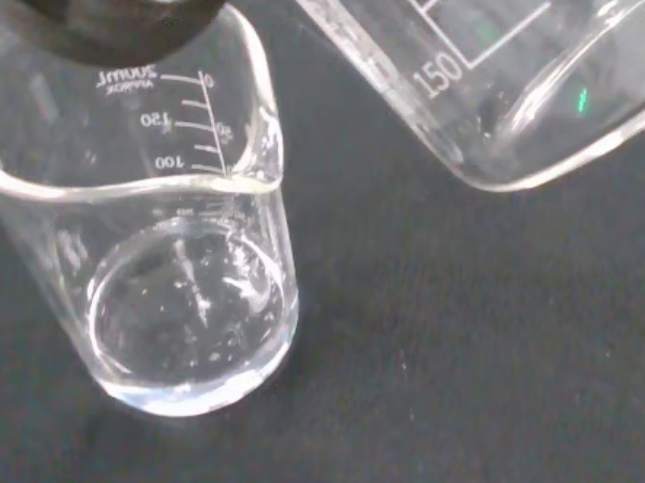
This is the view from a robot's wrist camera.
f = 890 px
**Question:** depth of pixel (644, 441)
Answer in mm. No need to be exact. Number only.
**Answer:** 241

**Question:** Between pixel (644, 441) and pixel (597, 221), what's the distance (mm)? No need to be exact. Number only.
**Answer:** 77

**Question:** How far does pixel (377, 336) sit from pixel (392, 189) (mm)? No need to be exact. Number only.
**Answer:** 58

